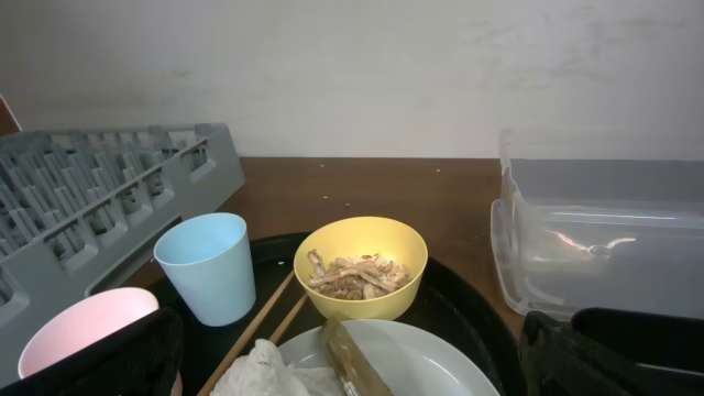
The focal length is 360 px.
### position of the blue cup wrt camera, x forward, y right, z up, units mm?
(339, -140, -49)

